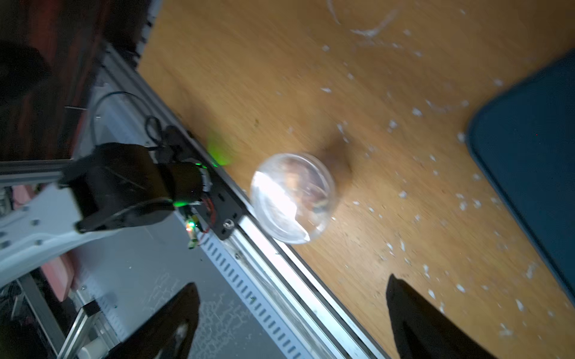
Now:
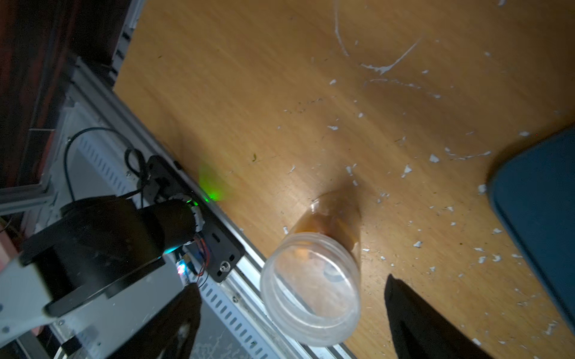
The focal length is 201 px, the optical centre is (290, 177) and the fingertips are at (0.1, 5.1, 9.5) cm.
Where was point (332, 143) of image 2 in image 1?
[325, 104]
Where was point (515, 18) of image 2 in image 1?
out of view
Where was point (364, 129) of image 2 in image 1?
[354, 89]
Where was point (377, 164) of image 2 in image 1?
[366, 121]
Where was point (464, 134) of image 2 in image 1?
[443, 87]
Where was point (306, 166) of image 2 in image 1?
[302, 127]
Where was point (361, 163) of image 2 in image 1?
[351, 120]
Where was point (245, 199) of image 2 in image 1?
[248, 162]
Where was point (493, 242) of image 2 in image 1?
[473, 188]
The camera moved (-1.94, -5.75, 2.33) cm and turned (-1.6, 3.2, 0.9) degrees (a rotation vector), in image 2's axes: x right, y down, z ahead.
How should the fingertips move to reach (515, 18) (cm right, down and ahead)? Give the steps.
In image 1: out of view, so can't triangulate
Depth by eye ≈ 16.9 cm
Right of the camera ≈ 19.0 cm
Down from the camera ≈ -12.5 cm
From the fingertips = (right, down, depth) - fingertips = (19.0, -12.5, 16.9) - (0.1, 5.1, 9.5) = (18.9, -17.6, 7.4) cm
Between the fingers? no
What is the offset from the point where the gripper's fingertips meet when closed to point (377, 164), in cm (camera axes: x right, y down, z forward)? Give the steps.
In image 1: (366, 121)
Lens distortion: small
Without the rotation = (366, 121) rotated by (1.6, -3.2, -0.9) degrees = (353, 115)
Parallax in y = 115 - 164 = -49 px
Pixels from centre = 115 - 177 = -62 px
Depth = (focal length × move down - pixels from centre × move ahead) / parallax = (201 × (-5.75) - (-62) × 2.33) / (-49) = (-1155.75 - (-144.46)) / (-49) = -1011.29 / (-49) = 20.6 cm
Right of the camera = (x - centre x) × depth / focal length = (377 - 290) × 20.6 / 201 = 8.9 cm
Down from the camera = (y - centre y) × depth / focal length = (164 - 177) × 20.6 / 201 = -1.3 cm
From the fingertips = (right, down, depth) - fingertips = (8.9, -1.3, 20.6) - (0.1, 5.1, 9.5) = (8.8, -6.4, 11.1) cm
Between the fingers? no
